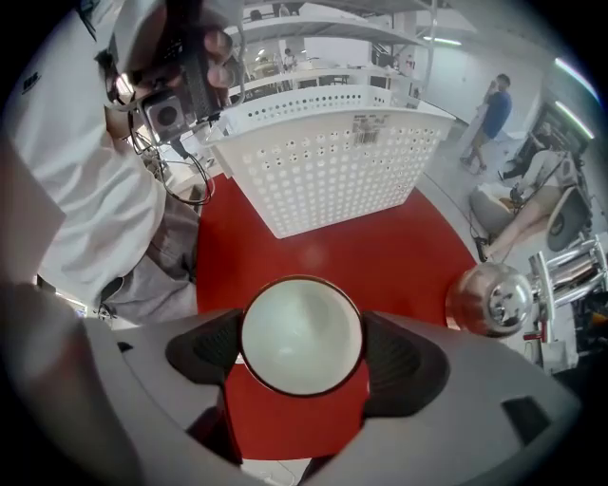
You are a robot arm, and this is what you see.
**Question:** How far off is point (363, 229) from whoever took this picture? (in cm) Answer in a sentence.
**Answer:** Seen from the camera, point (363, 229) lies at a depth of 29.2 centimetres.

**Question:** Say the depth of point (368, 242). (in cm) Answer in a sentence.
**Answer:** Measured from the camera, point (368, 242) is 27.7 centimetres away.

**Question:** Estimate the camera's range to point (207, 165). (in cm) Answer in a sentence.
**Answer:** Looking through the camera, point (207, 165) is about 170.7 centimetres away.

